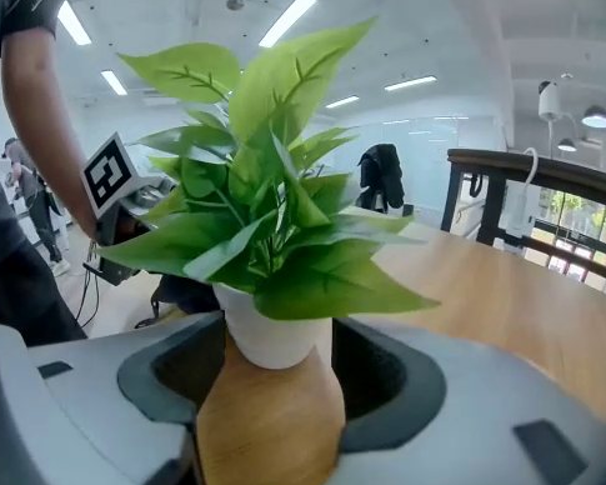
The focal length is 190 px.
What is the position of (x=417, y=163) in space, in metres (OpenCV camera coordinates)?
(2.842, -1.831, 4.066)

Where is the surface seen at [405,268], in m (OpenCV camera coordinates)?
(0.194, 0.051, 0.345)

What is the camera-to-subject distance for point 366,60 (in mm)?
3018

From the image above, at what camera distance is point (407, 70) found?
3.027 metres

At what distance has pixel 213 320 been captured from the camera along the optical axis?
0.093 meters

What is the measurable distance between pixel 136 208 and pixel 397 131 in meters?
5.511

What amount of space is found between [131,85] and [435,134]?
22.976ft

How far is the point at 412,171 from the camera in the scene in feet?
13.772

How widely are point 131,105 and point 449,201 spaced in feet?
19.391

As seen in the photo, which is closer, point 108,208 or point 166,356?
point 166,356

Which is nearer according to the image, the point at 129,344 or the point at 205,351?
the point at 129,344

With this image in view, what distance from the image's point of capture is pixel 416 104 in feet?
11.866

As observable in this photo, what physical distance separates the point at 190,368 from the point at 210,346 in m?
0.018

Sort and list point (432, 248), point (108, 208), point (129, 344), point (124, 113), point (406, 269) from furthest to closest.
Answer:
point (124, 113) > point (432, 248) > point (406, 269) > point (108, 208) > point (129, 344)

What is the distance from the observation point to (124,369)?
0.131 ft

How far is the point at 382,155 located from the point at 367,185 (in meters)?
0.333

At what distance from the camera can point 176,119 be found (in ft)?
11.249

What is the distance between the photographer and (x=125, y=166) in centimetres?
11.5

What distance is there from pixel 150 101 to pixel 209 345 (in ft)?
18.438

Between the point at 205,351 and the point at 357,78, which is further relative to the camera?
the point at 357,78

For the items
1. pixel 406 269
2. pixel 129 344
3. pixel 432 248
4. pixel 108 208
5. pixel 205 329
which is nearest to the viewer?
pixel 129 344

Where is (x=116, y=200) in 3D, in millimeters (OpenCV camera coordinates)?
(-164, -33, 117)

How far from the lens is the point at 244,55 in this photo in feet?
8.713
